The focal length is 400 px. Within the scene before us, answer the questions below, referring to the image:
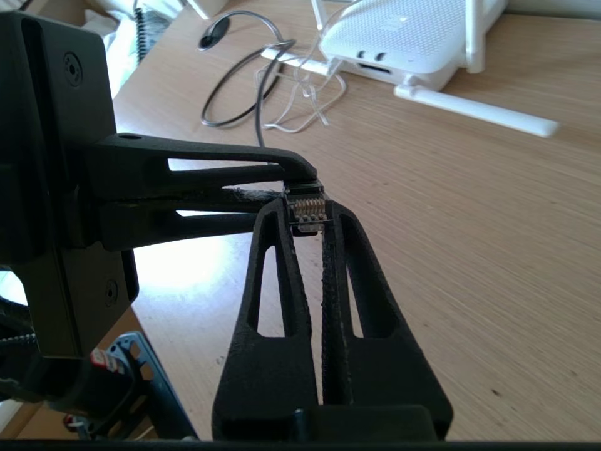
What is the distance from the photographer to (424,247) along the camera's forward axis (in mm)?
370

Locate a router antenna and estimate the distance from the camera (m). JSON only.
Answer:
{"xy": [477, 110], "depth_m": 0.372}

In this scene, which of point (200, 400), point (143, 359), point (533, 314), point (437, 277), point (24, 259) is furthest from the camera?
point (143, 359)

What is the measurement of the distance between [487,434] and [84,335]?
10.56 inches

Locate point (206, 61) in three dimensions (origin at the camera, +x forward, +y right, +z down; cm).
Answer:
(82.8, -19.6, -34.3)

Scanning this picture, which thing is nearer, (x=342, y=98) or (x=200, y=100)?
(x=342, y=98)

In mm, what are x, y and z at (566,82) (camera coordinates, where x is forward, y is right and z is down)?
(359, 228, -123)

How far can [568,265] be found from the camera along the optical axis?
30.0cm

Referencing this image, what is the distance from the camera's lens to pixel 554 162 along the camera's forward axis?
33.6 cm

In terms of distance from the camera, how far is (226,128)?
2.162 feet

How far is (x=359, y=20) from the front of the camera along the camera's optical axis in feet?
1.725

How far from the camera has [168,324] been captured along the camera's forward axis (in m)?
0.520

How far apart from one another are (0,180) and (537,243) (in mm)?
338

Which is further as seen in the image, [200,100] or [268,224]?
[200,100]

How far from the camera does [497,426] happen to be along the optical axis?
0.279 m

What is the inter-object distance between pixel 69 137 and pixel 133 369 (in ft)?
1.727

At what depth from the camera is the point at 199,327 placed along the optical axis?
0.487m

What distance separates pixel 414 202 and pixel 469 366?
0.518 feet
